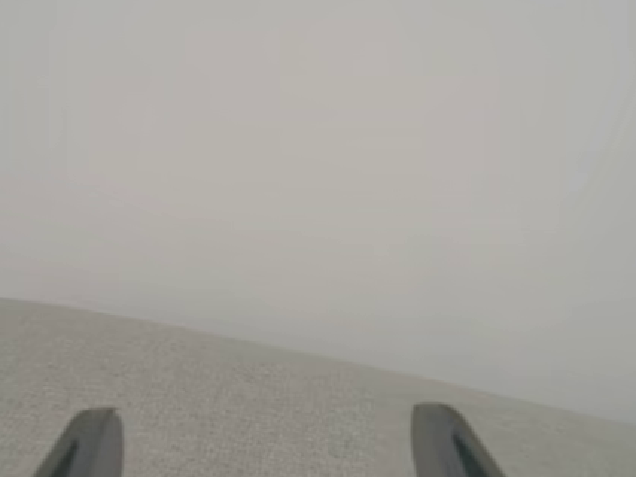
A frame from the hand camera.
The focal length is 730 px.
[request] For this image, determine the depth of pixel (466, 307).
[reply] Looks like 0.652 meters.
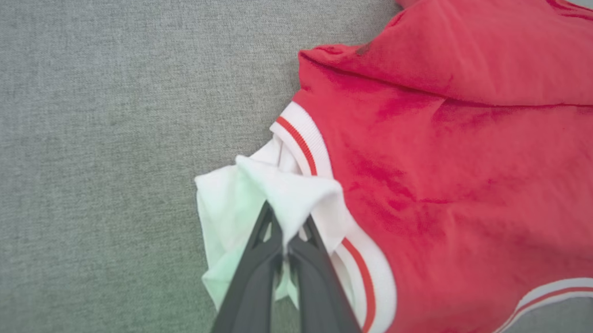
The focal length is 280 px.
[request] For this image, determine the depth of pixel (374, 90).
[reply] Looks like 0.153 meters.
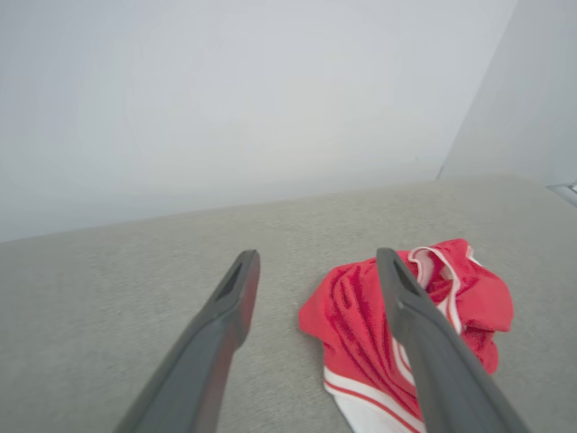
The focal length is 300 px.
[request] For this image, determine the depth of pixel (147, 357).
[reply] Looks like 0.278 meters.
